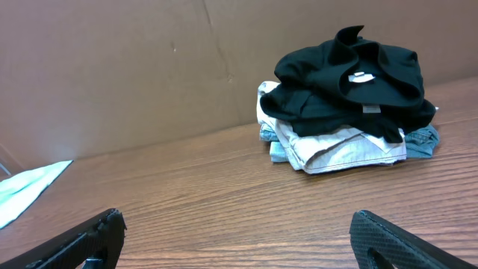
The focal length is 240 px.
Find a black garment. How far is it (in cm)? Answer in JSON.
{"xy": [316, 100], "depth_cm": 36.6}
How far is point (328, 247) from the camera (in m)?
0.27
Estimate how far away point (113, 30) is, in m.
0.55
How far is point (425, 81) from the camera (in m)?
0.56
